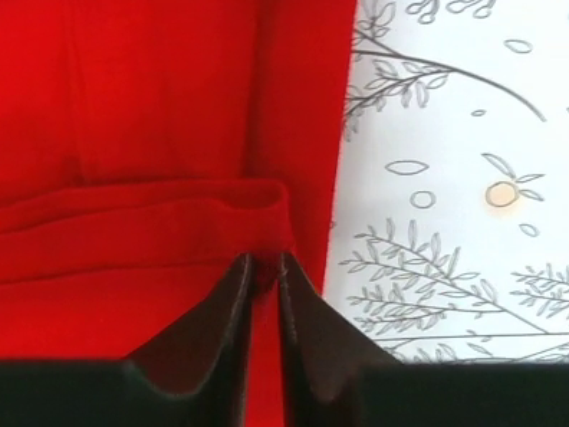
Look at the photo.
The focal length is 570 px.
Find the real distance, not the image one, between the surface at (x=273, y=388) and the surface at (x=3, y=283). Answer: 3.5 inches
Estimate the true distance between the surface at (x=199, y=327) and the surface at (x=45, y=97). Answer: 3.6 inches
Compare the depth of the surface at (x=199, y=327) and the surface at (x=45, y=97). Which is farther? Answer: the surface at (x=45, y=97)
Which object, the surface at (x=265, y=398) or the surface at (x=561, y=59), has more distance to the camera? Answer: the surface at (x=265, y=398)
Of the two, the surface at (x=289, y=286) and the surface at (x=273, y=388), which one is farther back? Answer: the surface at (x=273, y=388)
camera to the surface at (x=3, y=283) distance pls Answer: 6.8 inches
